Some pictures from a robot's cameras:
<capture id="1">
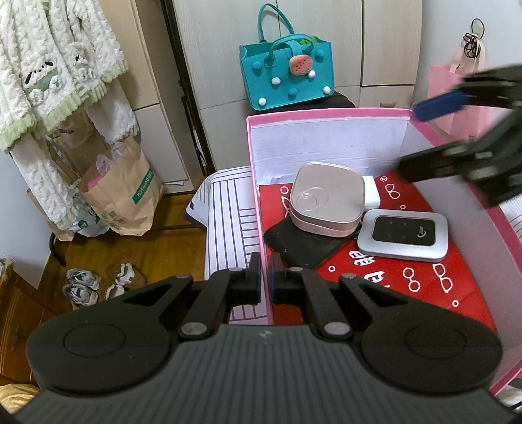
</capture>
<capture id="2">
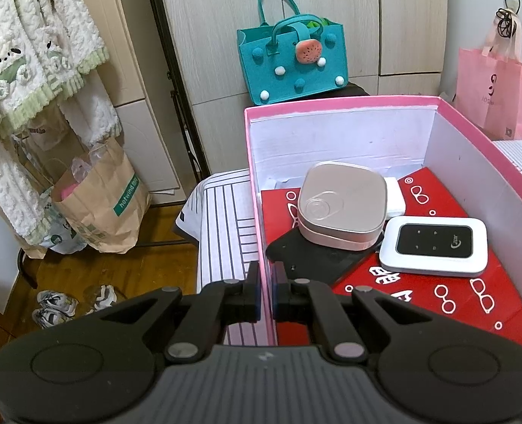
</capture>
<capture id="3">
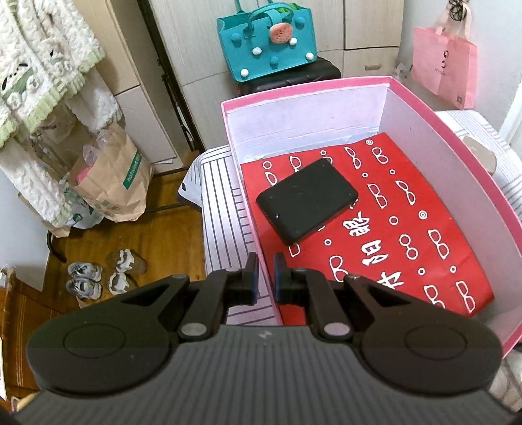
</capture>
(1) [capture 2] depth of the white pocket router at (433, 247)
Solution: 8.1 inches.
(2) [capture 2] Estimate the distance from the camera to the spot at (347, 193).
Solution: 9.0 inches.
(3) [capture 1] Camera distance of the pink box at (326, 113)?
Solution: 9.9 inches.
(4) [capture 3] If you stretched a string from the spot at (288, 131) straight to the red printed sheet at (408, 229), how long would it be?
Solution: 6.9 inches.
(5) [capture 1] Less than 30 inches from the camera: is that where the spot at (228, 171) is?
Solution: Yes.
